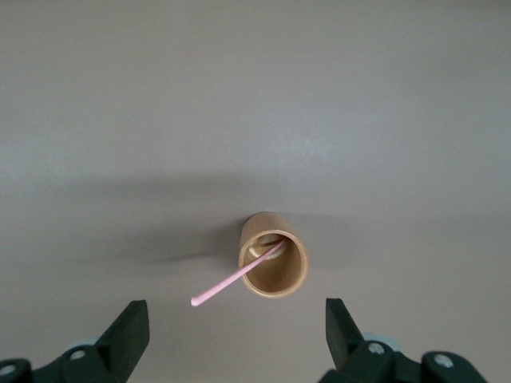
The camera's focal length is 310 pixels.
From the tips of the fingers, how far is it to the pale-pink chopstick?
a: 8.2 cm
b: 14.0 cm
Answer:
b
